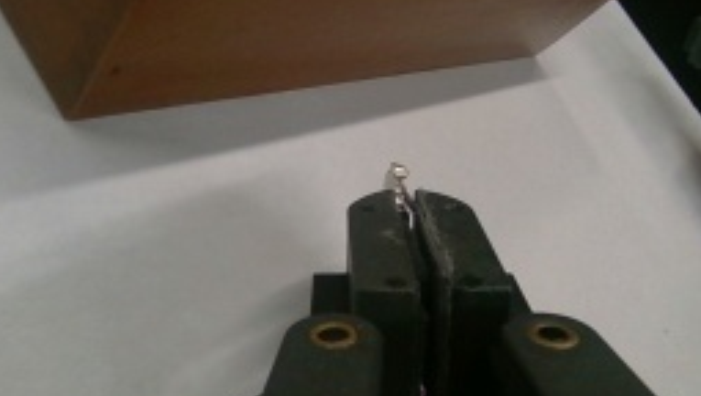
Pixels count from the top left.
Operator: Find out if the point at x=559, y=166 is farther than 500 mm from the camera
Options: No | Yes
Robot: No
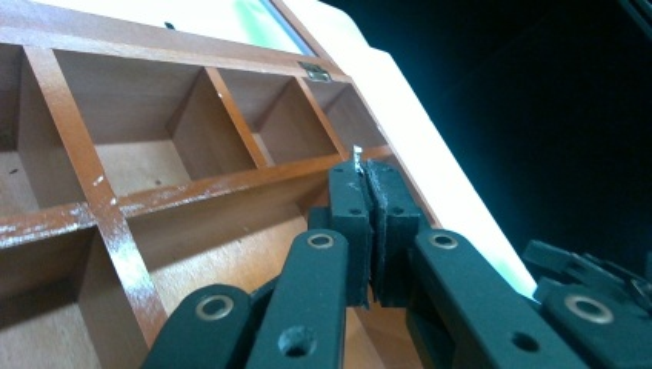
Operator: Find out if the point at x=429, y=74 is farther than 550 mm from the camera
Options: Yes | No
Robot: Yes
